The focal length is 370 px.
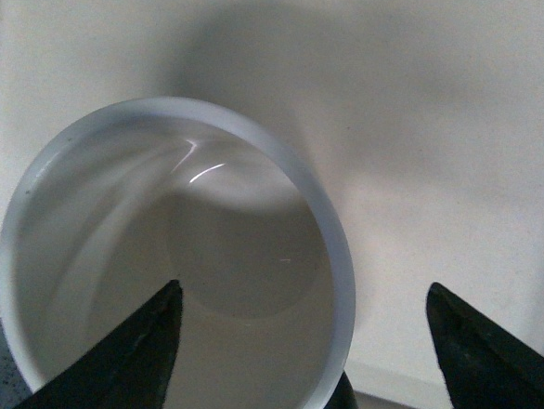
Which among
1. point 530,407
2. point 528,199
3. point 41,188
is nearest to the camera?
point 530,407

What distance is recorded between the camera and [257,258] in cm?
15.4

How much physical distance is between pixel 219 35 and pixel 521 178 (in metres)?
0.131

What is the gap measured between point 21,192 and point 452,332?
0.107 meters

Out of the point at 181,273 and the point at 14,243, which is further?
the point at 181,273

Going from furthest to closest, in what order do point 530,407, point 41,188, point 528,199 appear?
1. point 528,199
2. point 41,188
3. point 530,407

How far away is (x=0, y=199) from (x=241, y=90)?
0.410ft

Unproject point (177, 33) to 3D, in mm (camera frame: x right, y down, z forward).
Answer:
(-39, -71, 154)

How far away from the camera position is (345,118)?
0.479 feet

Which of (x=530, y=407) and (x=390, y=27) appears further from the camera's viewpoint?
(x=390, y=27)

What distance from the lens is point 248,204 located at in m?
0.153

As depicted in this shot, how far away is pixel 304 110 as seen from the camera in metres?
0.148

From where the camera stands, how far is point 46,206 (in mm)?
93

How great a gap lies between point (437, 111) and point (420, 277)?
6.5 cm

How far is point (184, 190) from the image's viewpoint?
156mm

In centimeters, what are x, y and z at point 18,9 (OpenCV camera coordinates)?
(-11.3, -8.7, 16.6)

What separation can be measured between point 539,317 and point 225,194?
132 mm

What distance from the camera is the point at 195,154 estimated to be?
152 millimetres

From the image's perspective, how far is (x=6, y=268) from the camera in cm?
8.9

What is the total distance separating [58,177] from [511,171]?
0.495 ft

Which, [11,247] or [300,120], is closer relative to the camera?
[11,247]

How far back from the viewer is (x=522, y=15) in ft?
0.439

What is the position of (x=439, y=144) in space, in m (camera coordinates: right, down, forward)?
(0.064, -0.023, 0.141)
